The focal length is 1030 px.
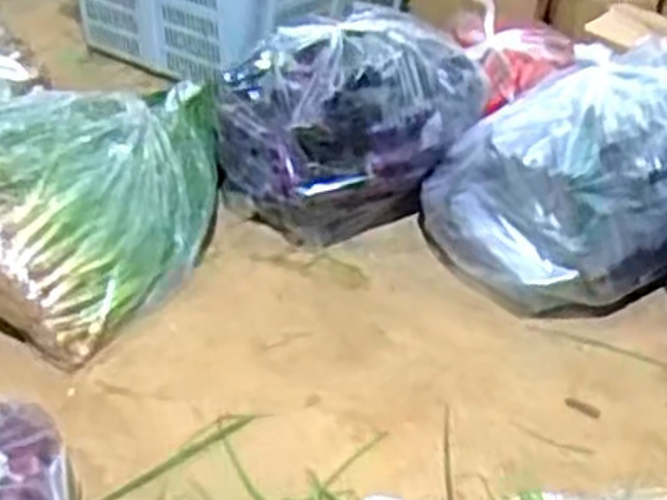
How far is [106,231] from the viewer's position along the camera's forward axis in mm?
1307

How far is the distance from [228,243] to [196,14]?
489mm

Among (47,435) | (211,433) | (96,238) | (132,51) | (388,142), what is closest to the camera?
(47,435)

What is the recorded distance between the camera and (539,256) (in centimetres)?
131.7

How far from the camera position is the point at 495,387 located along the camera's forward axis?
1.249 meters

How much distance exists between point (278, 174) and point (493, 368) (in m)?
0.403

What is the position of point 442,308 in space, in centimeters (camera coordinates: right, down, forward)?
(14.5, 7.8, 138.0)

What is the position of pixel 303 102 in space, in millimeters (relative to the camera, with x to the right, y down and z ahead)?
(-41, -199, 1398)

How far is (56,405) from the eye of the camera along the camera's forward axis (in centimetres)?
118.5

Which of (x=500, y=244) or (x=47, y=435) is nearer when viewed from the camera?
(x=47, y=435)

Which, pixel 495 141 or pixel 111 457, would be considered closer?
pixel 111 457

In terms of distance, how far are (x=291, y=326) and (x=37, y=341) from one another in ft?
1.025

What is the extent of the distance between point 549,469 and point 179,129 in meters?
0.694

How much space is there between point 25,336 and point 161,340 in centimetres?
16.0

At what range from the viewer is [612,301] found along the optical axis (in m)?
1.348

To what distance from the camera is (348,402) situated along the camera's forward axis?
1226mm

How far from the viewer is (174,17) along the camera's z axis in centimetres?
178.2

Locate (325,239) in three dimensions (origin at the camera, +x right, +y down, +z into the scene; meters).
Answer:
(-0.012, -0.014, 1.463)

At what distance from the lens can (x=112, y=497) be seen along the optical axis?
42.07 inches

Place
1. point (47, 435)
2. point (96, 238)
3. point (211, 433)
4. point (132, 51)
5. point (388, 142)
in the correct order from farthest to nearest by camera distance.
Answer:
point (132, 51) → point (388, 142) → point (96, 238) → point (211, 433) → point (47, 435)

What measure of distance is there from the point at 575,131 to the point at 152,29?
848 mm

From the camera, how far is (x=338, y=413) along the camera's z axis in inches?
47.48

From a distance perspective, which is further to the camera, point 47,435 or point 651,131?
point 651,131
